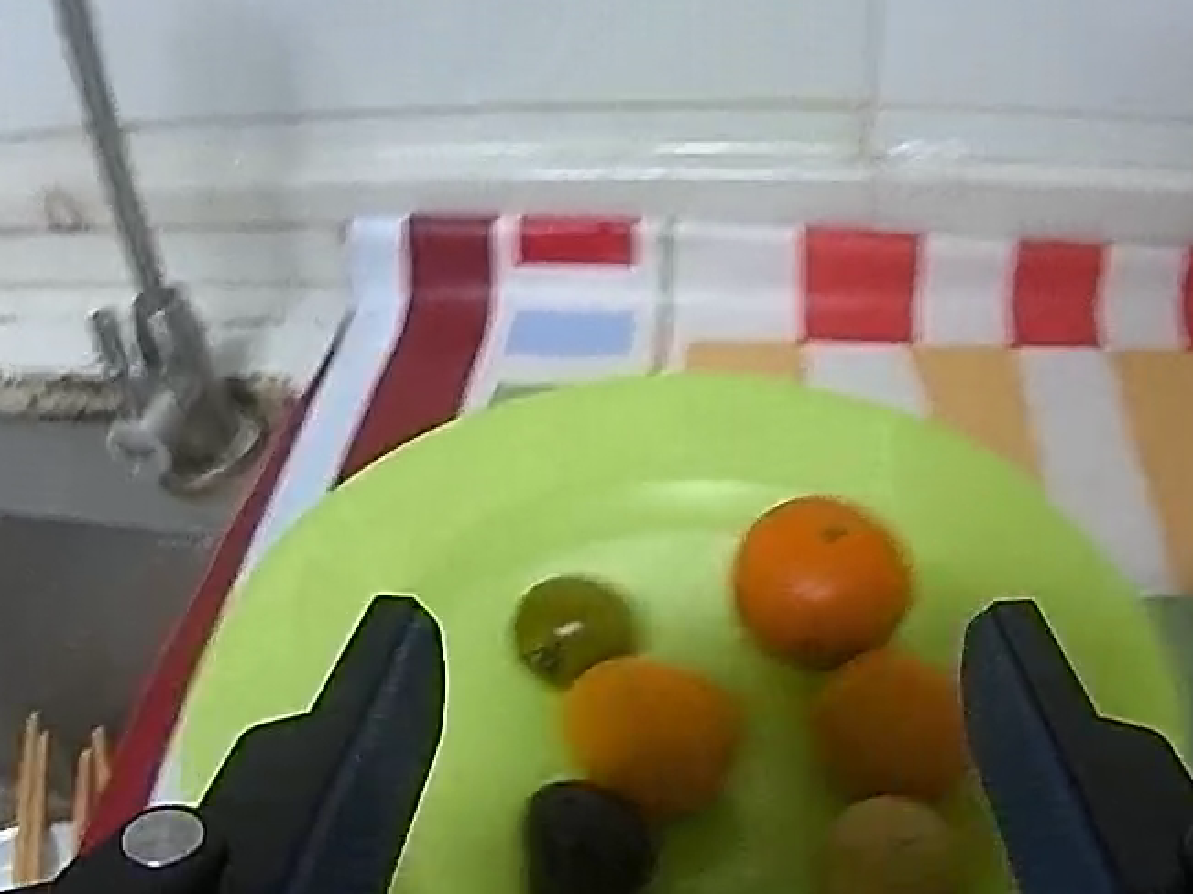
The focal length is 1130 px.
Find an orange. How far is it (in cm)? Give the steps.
Location: (821, 576)
Edges: (740, 618), (897, 542)
Size in pixels = √((897 − 740)² + (618 − 542)²) = 174 px
Real size ≈ 3.9 cm
Distance from the camera = focal length × real size ÷ size in pixels = 1130 × 3.9 ÷ 174 = 25.3 cm
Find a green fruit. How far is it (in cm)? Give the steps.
Location: (567, 625)
Edges: (516, 651), (624, 598)
Size in pixels = √((624 − 516)² + (651 − 598)²) = 120 px
Real size ≈ 2.7 cm
Distance from the camera = focal length × real size ÷ size in pixels = 1130 × 2.7 ÷ 120 = 25.4 cm
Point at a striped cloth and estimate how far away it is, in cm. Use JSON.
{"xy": [1127, 409], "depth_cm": 33.9}
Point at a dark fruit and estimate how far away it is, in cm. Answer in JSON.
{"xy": [587, 849], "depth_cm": 19.8}
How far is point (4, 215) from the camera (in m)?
0.394
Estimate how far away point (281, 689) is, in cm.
23.8
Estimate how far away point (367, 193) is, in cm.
38.5
